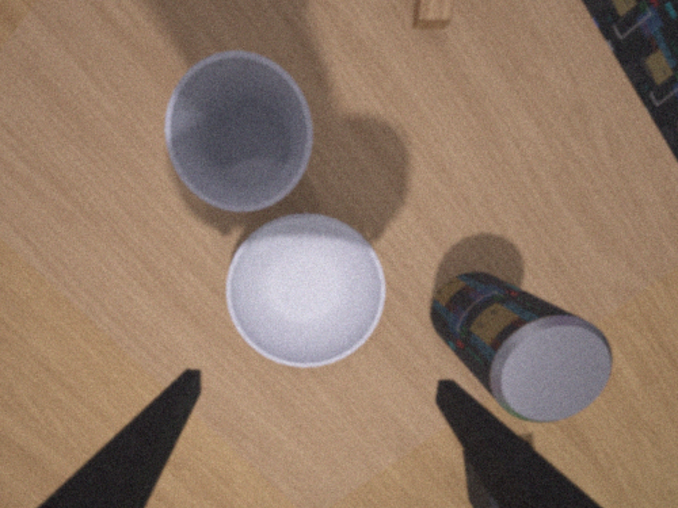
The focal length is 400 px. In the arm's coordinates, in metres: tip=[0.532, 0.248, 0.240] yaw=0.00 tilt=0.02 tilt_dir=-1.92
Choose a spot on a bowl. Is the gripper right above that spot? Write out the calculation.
Bowl: at (305, 290)
Where the gripper would land: (312, 286)
Gap right in the image ≈ -0.006 m
Gap up in the image ≈ -0.004 m
Image right, in the arm's axes = (cos(yaw), sin(yaw)) = (cos(0.00), sin(0.00)) = (1.000, 0.000)
Image up, in the arm's axes = (-sin(yaw), cos(yaw)) = (0.000, 1.000)
Move = gap right × image right + gap up × image up = -0.006 × (1.000, 0.000) + (-0.004) × (0.000, 1.000) = (-0.006, -0.004) m
Target = tip + move = (0.532, 0.248) + (-0.006, -0.004) = (0.526, 0.244) m
Length of the move = √((-0.006)² + (-0.004)²) = 0.007 m
Lined up (within 0.02 m)? 0.007 < 0.02, so yes
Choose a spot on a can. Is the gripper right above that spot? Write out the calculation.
Can: at (522, 347)
Where the gripper would land: (312, 286)
Gap right in the image ≈ 0.111 m
Gap up in the image ≈ 0.000 m
Image right, in the arm's axes = (cos(yaw), sin(yaw)) = (cos(0.00), sin(0.00)) = (1.000, 0.000)
Image up, in the arm's axes = (-sin(yaw), cos(yaw)) = (0.000, 1.000)
Move = gap right × image right + gap up × image up = 0.111 × (1.000, 0.000) + 0.000 × (0.000, 1.000) = (0.111, 0.000) m
Target = tip + move = (0.532, 0.248) + (0.111, 0.000) = (0.643, 0.248) m
Length of the move = √(0.111² + 0.000²) = 0.111 m
Lined up (within 0.02 m)? 0.111 ≥ 0.02, so no
